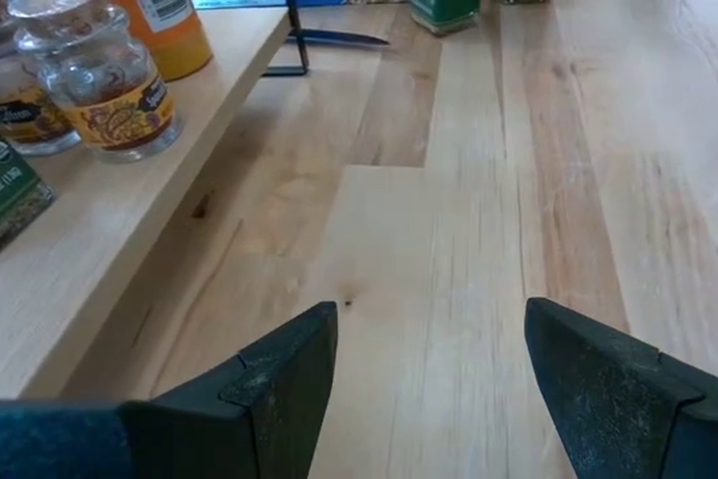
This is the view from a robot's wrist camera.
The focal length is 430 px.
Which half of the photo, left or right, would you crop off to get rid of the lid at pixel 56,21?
Left
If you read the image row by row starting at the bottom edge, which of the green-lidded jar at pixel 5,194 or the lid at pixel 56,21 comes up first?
The green-lidded jar
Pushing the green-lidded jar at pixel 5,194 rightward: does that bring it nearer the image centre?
Yes
